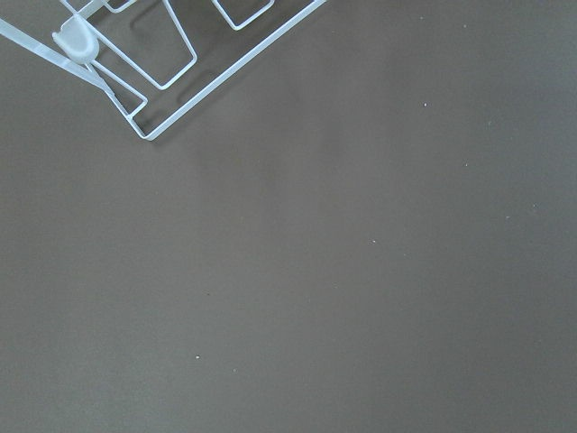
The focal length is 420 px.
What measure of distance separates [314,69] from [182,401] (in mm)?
340

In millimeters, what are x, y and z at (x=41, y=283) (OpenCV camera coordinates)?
(-241, 63, 409)

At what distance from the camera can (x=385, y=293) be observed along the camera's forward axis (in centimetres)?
39.0

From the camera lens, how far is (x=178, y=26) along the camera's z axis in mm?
337

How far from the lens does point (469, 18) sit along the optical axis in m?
0.373

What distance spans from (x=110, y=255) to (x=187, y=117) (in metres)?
0.151

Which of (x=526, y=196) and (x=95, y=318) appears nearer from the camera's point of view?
(x=526, y=196)

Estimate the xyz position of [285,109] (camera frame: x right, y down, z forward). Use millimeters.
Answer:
(-3, -101, 386)

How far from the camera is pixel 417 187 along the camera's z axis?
1.257 feet

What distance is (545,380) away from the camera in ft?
1.264

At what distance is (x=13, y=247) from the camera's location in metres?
0.409

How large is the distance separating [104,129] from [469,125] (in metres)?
0.338

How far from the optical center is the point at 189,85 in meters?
0.389

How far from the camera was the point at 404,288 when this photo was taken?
1.275ft

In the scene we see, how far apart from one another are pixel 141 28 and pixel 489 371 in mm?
453

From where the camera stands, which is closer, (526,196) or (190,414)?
(526,196)

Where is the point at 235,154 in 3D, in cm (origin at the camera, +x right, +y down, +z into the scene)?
(-5.0, -6.0, 39.1)

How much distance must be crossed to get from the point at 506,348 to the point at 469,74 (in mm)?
252

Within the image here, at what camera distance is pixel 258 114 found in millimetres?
388

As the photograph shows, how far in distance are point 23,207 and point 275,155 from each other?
250mm
